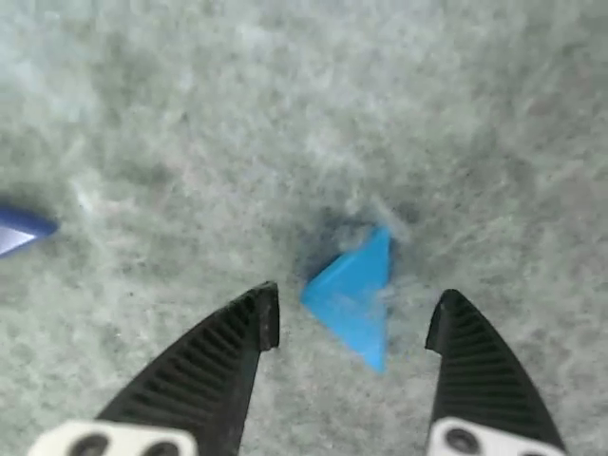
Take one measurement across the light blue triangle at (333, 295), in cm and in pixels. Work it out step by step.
Real size ≈ 2.3 cm
Opposite edges: (301, 294), (380, 298)
Apparent size = √((380 − 301)² + (298 − 294)²) = 79 px
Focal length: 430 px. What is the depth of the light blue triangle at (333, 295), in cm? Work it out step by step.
Distance = focal length × real size / apparent size = 430 × 2.3 / 79 = 12.5 cm
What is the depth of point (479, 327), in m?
0.107
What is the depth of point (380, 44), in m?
0.104
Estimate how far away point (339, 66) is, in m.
0.105
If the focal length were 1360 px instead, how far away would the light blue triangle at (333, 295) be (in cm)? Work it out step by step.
Distance = focal length × real size / apparent size = 1360 × 2.3 / 79 = 39.6 cm
